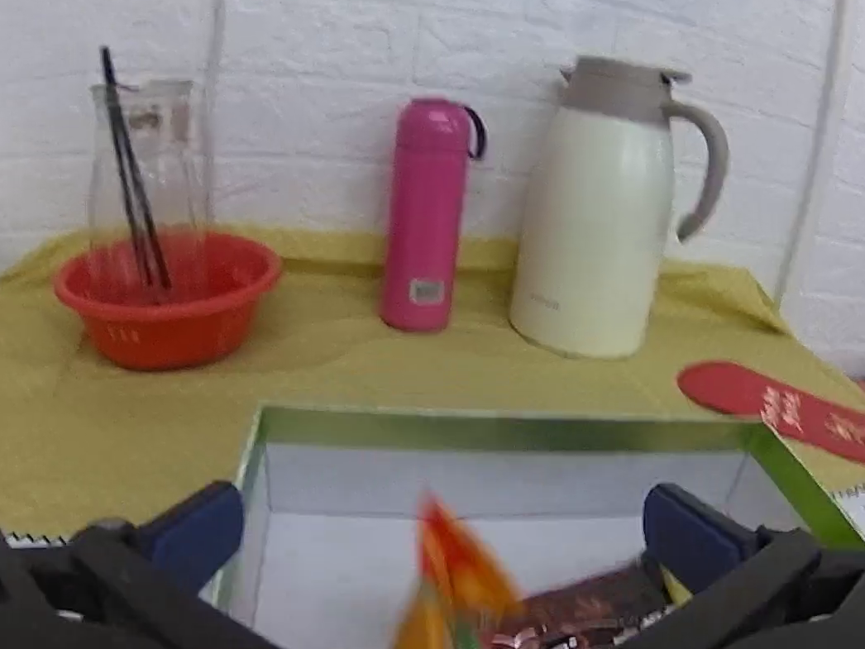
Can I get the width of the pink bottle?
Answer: Best guess: 2.4 inches.
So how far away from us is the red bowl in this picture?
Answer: 15.7 inches or so.
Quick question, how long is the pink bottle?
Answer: Roughly 7.8 inches at its longest.
